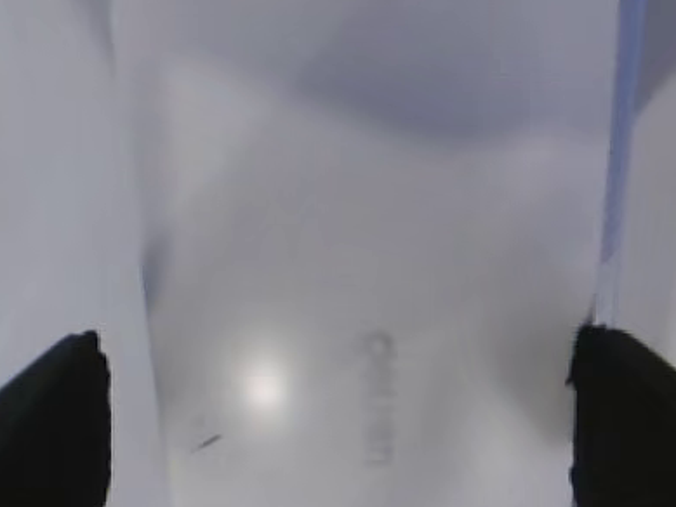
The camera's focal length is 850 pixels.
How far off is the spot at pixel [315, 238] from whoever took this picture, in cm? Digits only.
11.6

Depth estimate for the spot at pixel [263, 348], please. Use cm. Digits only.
12.4

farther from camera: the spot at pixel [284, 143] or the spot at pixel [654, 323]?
spot at pixel [654, 323]

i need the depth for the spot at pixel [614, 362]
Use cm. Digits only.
10.6

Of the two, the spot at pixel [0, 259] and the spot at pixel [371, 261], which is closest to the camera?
spot at pixel [371, 261]

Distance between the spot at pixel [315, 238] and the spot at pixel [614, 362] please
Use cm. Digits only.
4.1

